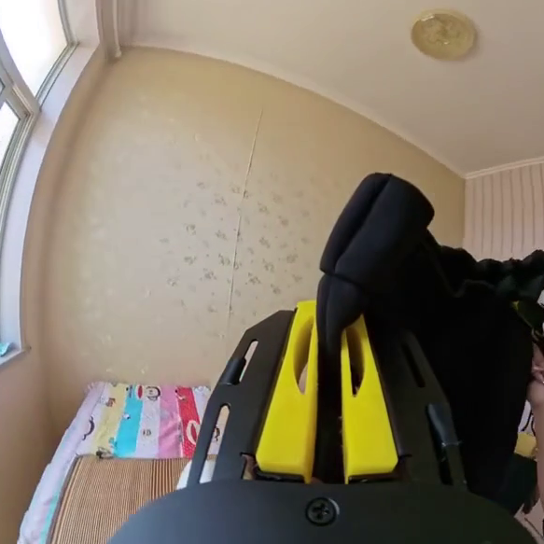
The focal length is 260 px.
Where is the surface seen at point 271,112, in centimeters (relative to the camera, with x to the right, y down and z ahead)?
(-6.5, -130.7, 200.8)

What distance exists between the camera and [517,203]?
77.48 inches

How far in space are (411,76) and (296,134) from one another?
1.09 m

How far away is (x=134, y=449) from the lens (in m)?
1.00

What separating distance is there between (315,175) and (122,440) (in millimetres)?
2197

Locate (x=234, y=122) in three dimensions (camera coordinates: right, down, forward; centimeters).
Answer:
(-33.3, -115.5, 193.2)

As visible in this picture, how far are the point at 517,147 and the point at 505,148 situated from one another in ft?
0.44

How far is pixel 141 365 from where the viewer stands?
1.70 m

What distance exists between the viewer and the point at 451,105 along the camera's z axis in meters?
1.76

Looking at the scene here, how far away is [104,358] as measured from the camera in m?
1.63

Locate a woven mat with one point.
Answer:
(102, 494)

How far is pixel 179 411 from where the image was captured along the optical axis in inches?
55.68

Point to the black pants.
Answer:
(375, 237)

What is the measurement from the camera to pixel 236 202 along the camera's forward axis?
193.9cm

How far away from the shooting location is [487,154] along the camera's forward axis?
6.862ft

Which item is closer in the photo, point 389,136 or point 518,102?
point 518,102

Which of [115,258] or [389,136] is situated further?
[389,136]

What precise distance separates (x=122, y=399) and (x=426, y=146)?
3519 millimetres
